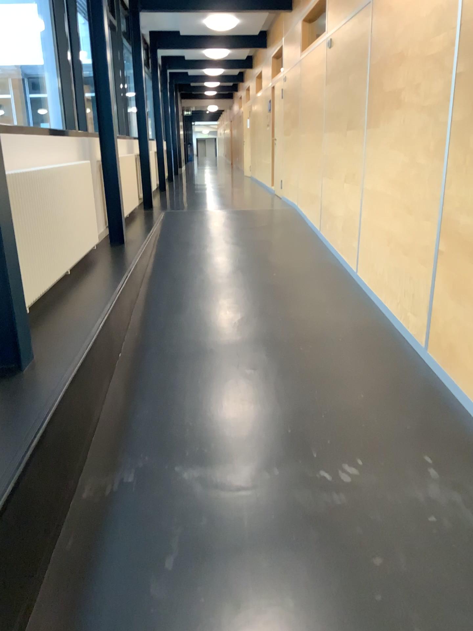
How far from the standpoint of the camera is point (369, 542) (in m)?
1.99

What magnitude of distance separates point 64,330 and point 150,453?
2.76 ft

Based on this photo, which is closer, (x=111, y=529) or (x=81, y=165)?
(x=111, y=529)

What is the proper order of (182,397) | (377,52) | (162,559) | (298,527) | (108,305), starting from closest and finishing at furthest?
(162,559), (298,527), (182,397), (108,305), (377,52)

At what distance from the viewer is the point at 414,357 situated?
11.4 feet

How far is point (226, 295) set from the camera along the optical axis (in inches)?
179

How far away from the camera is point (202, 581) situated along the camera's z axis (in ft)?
5.98

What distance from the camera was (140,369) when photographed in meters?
3.36

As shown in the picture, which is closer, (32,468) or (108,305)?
(32,468)

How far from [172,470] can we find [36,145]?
2368 mm

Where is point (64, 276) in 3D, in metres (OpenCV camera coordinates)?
(-1.28, -0.24, 3.90)

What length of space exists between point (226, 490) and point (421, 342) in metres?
1.87

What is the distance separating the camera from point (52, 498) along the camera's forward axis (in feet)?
6.38

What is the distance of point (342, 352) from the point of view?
3.54 metres

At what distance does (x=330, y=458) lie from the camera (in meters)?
2.51

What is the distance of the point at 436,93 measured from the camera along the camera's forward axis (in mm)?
3092

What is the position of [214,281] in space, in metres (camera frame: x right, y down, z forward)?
(-0.20, -0.26, 4.90)

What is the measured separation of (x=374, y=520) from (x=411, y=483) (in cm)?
33

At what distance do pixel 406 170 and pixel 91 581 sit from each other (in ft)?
10.2

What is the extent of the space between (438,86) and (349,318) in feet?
5.66

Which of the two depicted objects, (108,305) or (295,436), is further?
(108,305)

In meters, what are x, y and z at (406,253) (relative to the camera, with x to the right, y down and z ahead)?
(1.20, -0.39, 3.67)

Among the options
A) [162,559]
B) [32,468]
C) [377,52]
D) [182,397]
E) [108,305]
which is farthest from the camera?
[377,52]
